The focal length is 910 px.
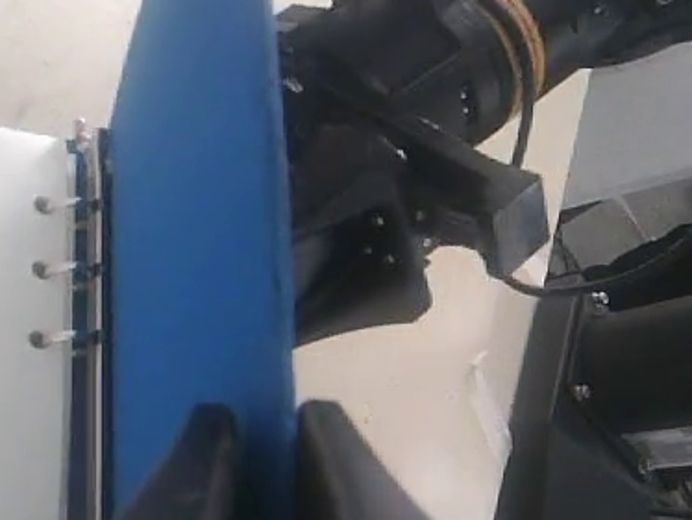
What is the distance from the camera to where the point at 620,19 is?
0.304 m

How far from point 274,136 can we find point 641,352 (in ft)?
1.387

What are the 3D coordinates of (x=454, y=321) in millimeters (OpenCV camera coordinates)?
(58, 33, 494)

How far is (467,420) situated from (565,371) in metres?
0.073

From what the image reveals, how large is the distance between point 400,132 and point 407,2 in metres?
0.045

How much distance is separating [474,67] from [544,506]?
0.302 metres

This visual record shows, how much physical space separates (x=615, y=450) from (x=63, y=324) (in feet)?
1.139

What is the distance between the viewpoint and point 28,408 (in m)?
0.294

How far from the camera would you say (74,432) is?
0.301 metres

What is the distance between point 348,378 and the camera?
16.48 inches

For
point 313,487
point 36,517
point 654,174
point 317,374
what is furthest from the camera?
point 654,174

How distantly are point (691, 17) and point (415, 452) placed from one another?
23.1 centimetres

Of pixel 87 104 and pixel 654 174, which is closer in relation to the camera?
pixel 87 104

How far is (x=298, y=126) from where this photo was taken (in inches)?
9.05

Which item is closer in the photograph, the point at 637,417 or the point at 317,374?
the point at 317,374

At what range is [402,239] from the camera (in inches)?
9.48

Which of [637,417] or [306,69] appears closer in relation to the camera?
[306,69]

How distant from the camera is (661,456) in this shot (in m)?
0.541

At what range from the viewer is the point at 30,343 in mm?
301

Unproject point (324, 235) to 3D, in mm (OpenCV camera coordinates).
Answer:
(-5, -6, 230)

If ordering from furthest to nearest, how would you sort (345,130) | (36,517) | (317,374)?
(317,374) > (36,517) > (345,130)

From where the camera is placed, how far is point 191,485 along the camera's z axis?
3.59 inches

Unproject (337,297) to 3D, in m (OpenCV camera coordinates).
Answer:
(-0.002, 0.010, 0.245)
